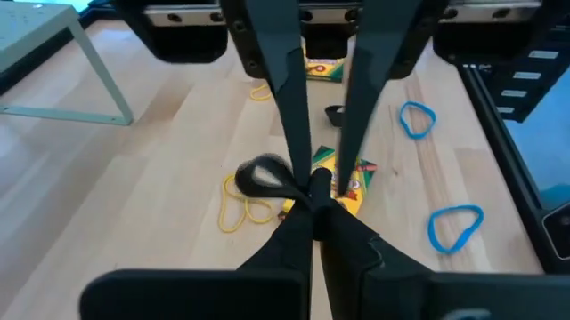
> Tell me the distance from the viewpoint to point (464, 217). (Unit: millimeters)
About 298mm.
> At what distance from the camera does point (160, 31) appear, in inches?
About 5.7in.
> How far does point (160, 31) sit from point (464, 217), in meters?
About 0.317m.
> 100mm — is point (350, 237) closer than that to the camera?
Yes.
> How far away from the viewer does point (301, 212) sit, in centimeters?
About 9.3cm.
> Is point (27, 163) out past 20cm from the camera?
Yes.
